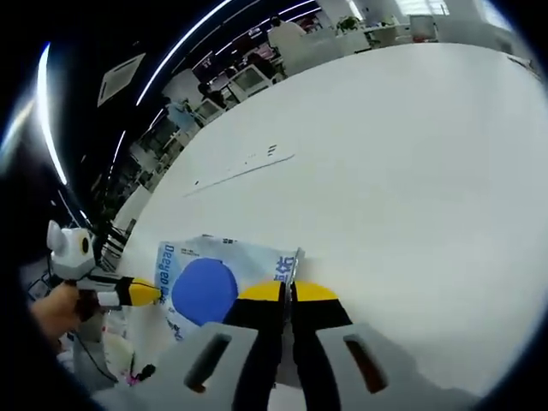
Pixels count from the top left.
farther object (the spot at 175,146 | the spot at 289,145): the spot at 175,146
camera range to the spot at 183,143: 371 cm
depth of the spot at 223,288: 14 cm
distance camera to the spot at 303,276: 12 cm
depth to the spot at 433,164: 11 cm
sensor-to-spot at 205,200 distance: 29 cm
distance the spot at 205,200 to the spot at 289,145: 17 cm
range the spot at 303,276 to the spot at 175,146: 521 cm
